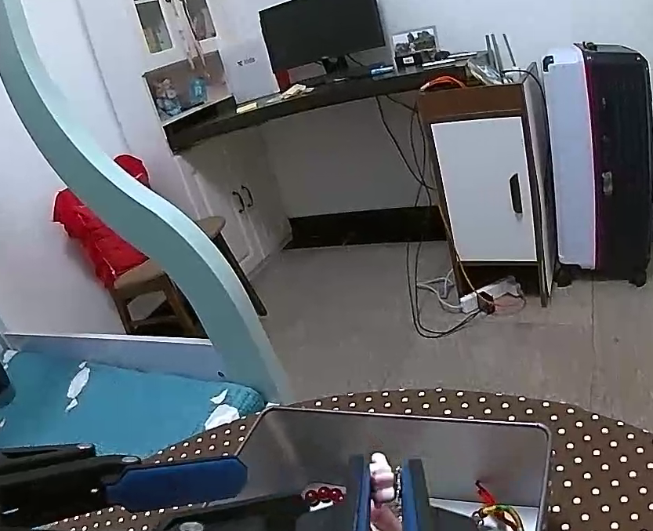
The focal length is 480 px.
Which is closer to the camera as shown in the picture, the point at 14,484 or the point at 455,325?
the point at 14,484

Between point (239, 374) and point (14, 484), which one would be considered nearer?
point (14, 484)

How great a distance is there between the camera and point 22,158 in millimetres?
1543

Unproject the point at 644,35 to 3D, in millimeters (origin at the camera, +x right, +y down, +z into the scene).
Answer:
(1127, -933, 1383)

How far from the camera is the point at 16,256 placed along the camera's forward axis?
4.989ft

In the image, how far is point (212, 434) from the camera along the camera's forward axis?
1.135ft

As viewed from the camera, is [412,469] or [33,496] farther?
[33,496]

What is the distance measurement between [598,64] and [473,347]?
951 millimetres

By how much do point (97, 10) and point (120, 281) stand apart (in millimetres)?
1176

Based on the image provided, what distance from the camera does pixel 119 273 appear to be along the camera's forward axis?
1726mm

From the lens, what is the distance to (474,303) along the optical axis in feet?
5.151

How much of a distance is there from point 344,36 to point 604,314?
1.452 meters

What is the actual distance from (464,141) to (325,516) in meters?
1.378

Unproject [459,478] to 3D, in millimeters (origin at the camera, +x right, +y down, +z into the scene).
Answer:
(66, 105, 218)

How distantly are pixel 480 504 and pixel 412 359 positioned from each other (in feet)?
4.135

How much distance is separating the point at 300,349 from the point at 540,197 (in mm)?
953

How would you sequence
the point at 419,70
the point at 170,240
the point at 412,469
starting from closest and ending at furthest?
the point at 412,469 < the point at 170,240 < the point at 419,70

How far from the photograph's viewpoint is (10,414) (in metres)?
1.061

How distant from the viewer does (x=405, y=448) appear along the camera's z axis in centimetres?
22.0

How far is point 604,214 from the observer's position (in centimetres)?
138.2

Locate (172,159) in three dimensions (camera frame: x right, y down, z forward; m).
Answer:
(-0.652, -0.461, 1.951)

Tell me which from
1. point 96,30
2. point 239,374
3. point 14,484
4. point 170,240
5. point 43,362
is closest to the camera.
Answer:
point 14,484

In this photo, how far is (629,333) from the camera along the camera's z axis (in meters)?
1.248
